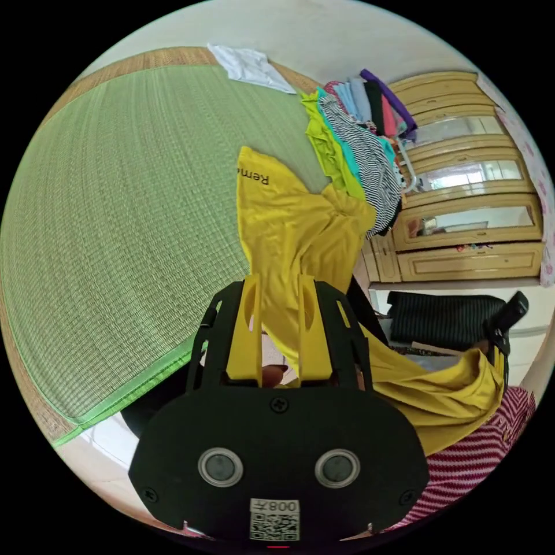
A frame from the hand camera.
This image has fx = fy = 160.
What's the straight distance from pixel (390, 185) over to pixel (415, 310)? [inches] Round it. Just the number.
26
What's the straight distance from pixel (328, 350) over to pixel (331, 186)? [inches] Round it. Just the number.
19
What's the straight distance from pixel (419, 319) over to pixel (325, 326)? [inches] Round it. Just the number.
38
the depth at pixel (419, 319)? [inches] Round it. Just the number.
27
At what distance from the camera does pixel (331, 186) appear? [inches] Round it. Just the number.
16
